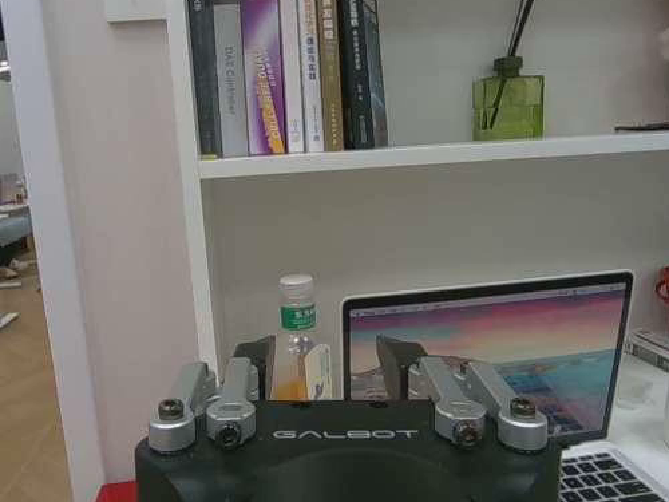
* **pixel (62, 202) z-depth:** 29 inches
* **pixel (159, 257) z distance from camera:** 31 inches
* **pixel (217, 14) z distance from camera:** 22 inches
